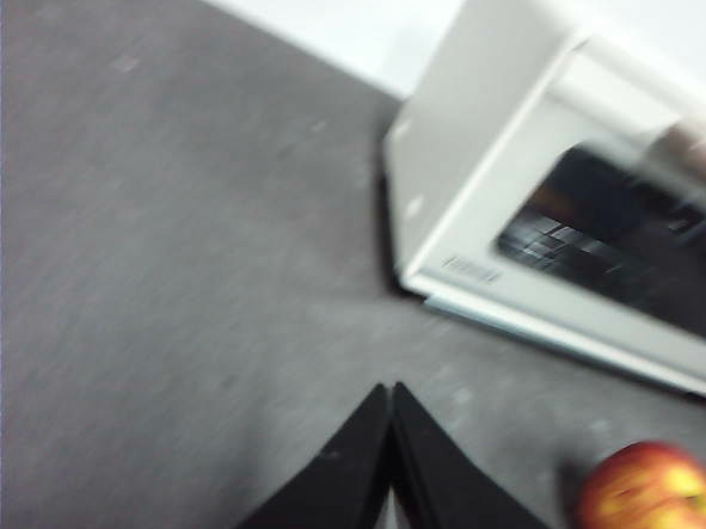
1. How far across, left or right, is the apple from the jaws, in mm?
133 mm right
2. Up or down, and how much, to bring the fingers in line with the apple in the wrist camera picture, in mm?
141 mm down
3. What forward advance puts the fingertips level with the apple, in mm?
118 mm
